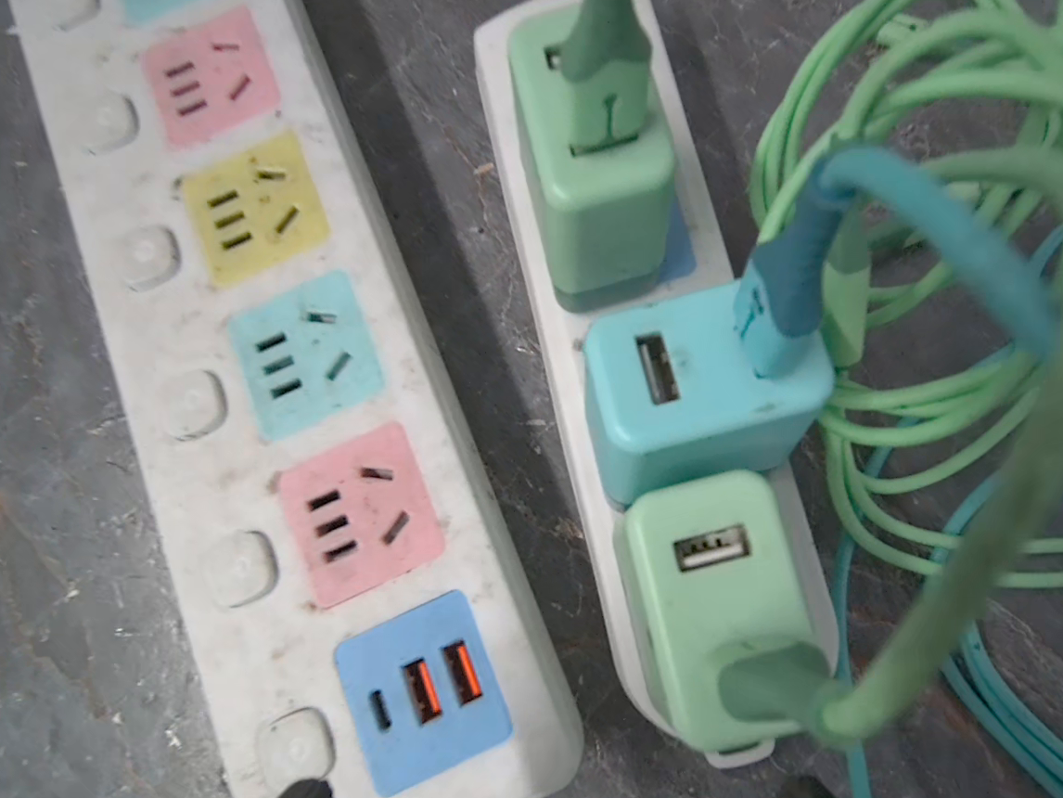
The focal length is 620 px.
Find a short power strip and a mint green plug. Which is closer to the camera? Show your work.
Short power strip: pixel (381, 680), depth ≈ 14.6 cm
Mint green plug: pixel (715, 598), depth ≈ 10.1 cm
Depths: 10.1 < 14.6
Closer: mint green plug
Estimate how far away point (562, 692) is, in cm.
14.6
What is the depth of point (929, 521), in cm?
17.4
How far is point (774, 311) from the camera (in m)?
0.091
